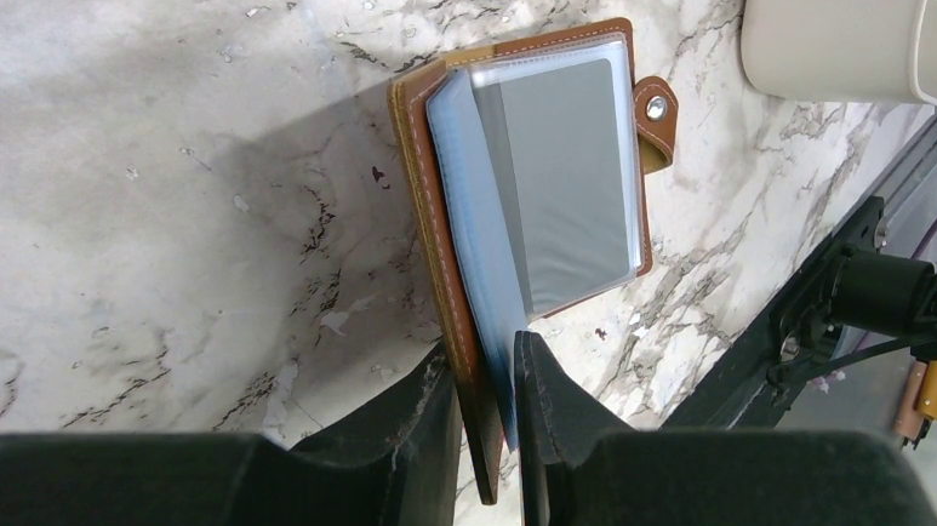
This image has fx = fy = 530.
> Please tell me the depth of the card holder @ <418, 83> as seen from the camera. I need it in inches.
around 4.2 inches
> Relative to my fingertips, how far to the side is the card holder @ <418, 83>? I need it in inches.
0.5 inches left
